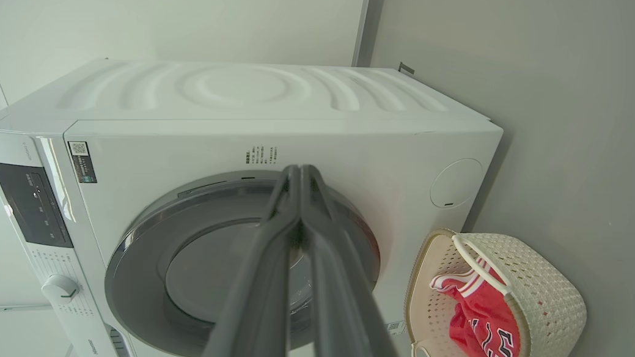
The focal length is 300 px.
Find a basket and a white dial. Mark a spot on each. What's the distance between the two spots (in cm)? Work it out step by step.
Basket: pixel (543, 299), depth ≈ 37.8 cm
White dial: pixel (60, 288), depth ≈ 49.4 cm
Offset in the image plane ≈ 70.8 cm
Depth offset = 49.4 − 37.8 = 11.6 cm
Straight-line distance = √(offset in the image plane² + depth offset²) = √(70.8² + 11.6²) = 71.7 cm
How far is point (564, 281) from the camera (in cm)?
40.1
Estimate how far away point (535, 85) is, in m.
0.47
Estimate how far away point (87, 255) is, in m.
0.48
